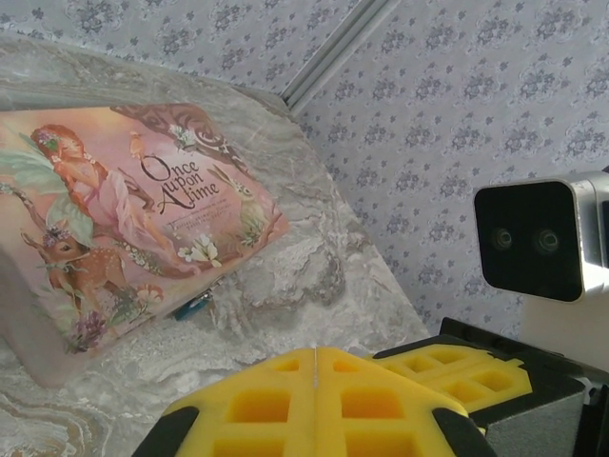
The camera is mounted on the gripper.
estimated depth of pixel (15, 220): 0.224 metres
pixel (401, 111) camera depth: 0.715 metres
depth reading for pixel (204, 97): 0.589 metres
pixel (432, 218) range from camera: 0.707 metres
